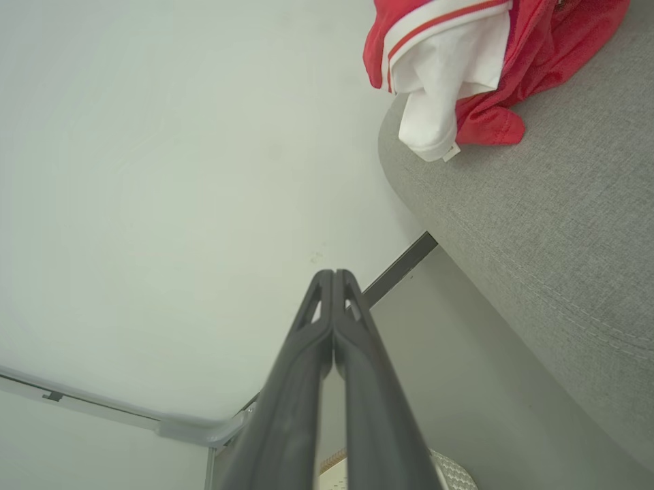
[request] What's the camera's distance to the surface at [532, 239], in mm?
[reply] About 222 mm from the camera.
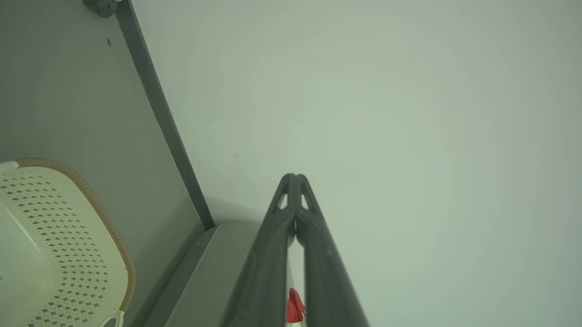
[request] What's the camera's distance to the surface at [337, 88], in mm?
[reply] About 546 mm from the camera.
